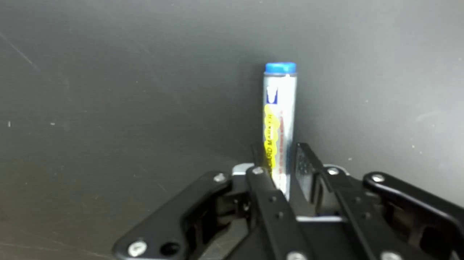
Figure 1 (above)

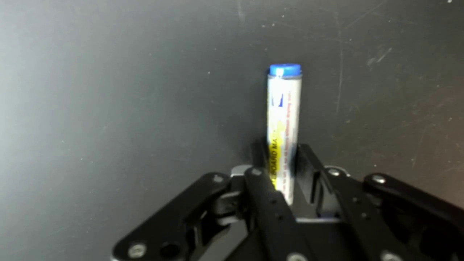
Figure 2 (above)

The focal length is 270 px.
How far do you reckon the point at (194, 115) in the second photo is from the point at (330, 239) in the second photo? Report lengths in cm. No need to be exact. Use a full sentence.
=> The vector from the point at (194, 115) in the second photo to the point at (330, 239) in the second photo has a length of 10 centimeters.
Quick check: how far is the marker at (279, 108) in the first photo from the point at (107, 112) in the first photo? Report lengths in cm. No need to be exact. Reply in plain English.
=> Straight-line distance, the marker at (279, 108) in the first photo to the point at (107, 112) in the first photo: 12 centimeters.
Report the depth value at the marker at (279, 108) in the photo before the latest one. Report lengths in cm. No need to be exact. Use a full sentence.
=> From the look of it, the marker at (279, 108) in the photo before the latest one is 15 centimeters from the camera.
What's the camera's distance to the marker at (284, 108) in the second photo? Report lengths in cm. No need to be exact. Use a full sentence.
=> The depth of the marker at (284, 108) in the second photo is 15 centimeters.
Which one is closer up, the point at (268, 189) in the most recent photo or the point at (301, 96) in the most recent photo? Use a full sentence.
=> Of the point at (268, 189) in the most recent photo and the point at (301, 96) in the most recent photo, the camera is closer to the point at (268, 189) in the most recent photo.
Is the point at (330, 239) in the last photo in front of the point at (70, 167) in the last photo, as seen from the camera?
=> yes
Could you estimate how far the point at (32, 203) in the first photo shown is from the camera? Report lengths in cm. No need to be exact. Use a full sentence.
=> Along the camera's viewing axis, the point at (32, 203) in the first photo shown is 21 centimeters out.
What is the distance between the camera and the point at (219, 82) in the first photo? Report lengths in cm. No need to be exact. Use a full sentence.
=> From where the picture was taken, the point at (219, 82) in the first photo is about 17 centimeters away.
